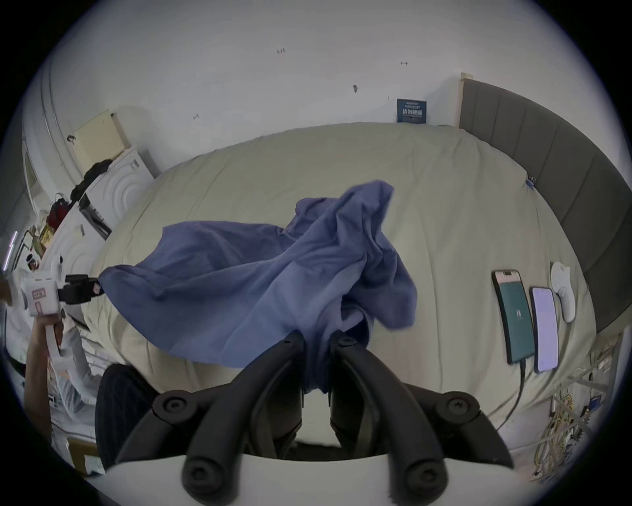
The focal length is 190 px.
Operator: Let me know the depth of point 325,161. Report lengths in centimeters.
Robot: 51.7 centimeters.
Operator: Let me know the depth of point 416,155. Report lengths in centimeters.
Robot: 46.8 centimeters.
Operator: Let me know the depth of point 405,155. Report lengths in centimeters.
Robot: 47.6 centimeters.
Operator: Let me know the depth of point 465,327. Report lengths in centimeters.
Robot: 19.6 centimeters.
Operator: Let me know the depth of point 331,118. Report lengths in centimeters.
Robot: 85.8 centimeters.
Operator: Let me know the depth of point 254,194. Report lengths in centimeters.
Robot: 46.6 centimeters.
